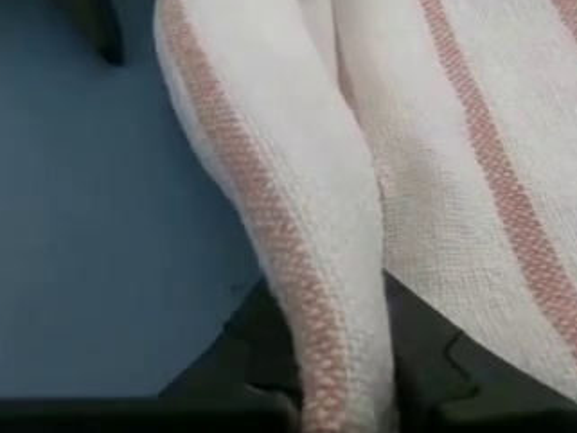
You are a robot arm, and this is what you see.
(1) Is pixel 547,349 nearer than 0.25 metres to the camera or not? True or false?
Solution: True
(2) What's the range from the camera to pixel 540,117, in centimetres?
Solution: 13.4
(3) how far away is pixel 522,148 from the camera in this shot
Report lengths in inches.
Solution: 5.1
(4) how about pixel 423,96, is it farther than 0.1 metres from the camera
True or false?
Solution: True
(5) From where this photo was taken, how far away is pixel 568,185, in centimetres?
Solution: 12.3
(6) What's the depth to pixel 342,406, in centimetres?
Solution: 7.2
